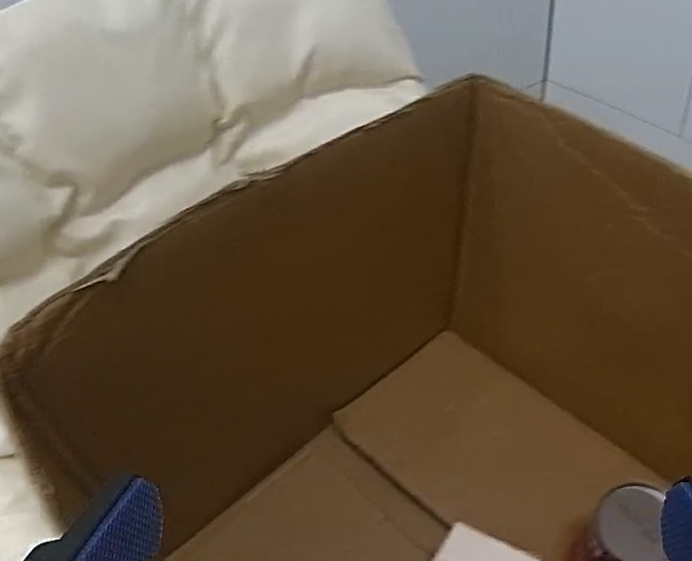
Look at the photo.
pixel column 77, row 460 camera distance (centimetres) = 25.2
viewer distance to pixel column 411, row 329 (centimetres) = 42.7
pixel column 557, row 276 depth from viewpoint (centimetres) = 35.7
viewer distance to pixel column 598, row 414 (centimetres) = 38.7
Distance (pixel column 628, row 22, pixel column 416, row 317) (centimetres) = 123.5
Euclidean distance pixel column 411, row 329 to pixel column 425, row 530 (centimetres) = 14.4
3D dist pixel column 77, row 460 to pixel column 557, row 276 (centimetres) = 29.3
